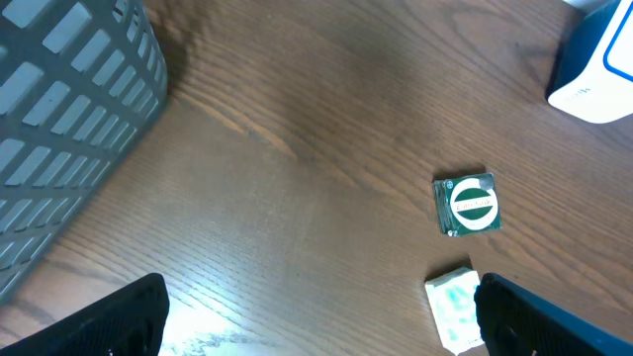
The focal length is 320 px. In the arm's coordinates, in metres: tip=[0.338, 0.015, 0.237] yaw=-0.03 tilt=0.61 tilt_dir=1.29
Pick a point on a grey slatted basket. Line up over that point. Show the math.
Grey slatted basket: pixel (84, 67)
Going straight down, the gripper lands at: (276, 242)
Gap right in the image ~ -0.115 m
Gap up in the image ~ 0.103 m
Image right, in the arm's axes = (cos(yaw), sin(yaw)) = (cos(-0.03), sin(-0.03)) = (1.000, -0.030)
Image up, in the arm's axes = (-sin(yaw), cos(yaw)) = (0.030, 1.000)
Move = gap right * image right + gap up * image up = -0.115 * (1.000, -0.030) + 0.103 * (0.030, 1.000) = (-0.112, 0.106) m
New position = tip + move = (0.338, 0.015) + (-0.112, 0.106) = (0.226, 0.121) m
Distance to move = sqrt((-0.112)**2 + 0.106**2) = 0.154 m
Already lined up (within 0.02 m)? 0.154 >= 0.02, so no
